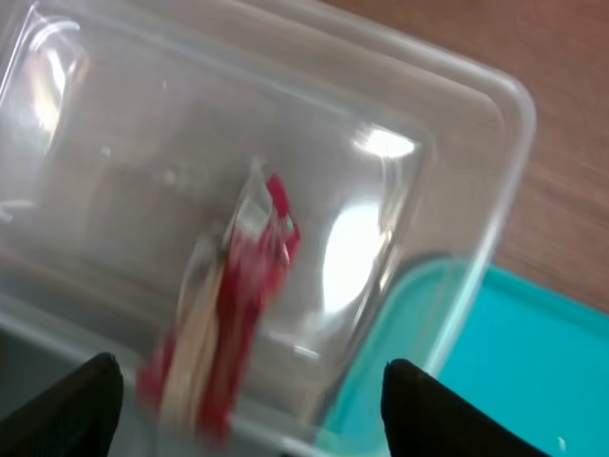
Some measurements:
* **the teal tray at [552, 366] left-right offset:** 7.9 in to the right
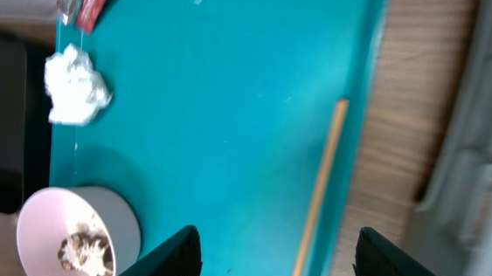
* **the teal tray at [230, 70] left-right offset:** 1.7 in to the left
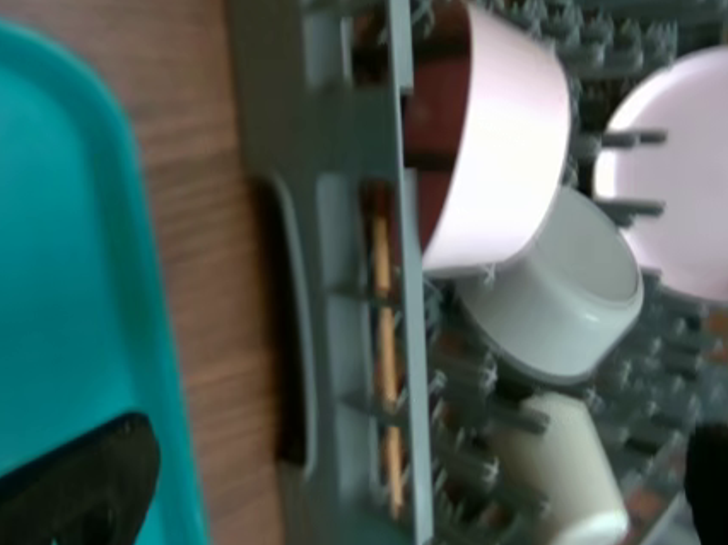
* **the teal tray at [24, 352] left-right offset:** 5.9 in to the left
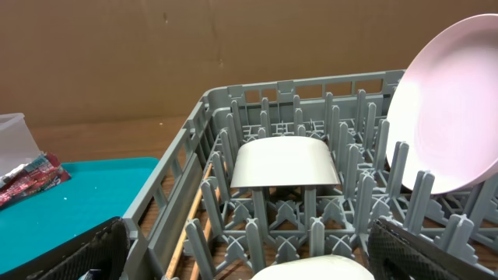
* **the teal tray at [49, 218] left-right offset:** 11.8 in to the left
